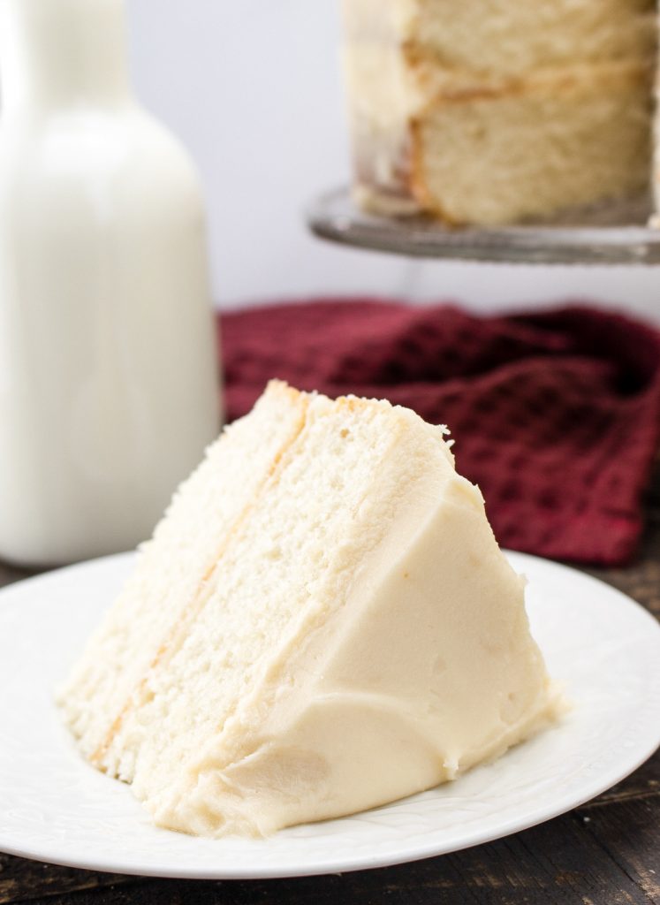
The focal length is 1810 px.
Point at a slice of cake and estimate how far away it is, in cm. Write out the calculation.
Pixel: (309, 629)
Edge pixels: (110, 774), (480, 495)
Apparent span = sqrt((480 - 110)**2 + (774 - 495)**2) = 463 px
Physical span ~ 10.5 cm
Depth = focal length * physical span / apparent span = 1810 * 10.5 / 463 = 41.0 cm
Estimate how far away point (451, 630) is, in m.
0.406
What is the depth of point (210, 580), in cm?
44.8
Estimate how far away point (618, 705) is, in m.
0.420
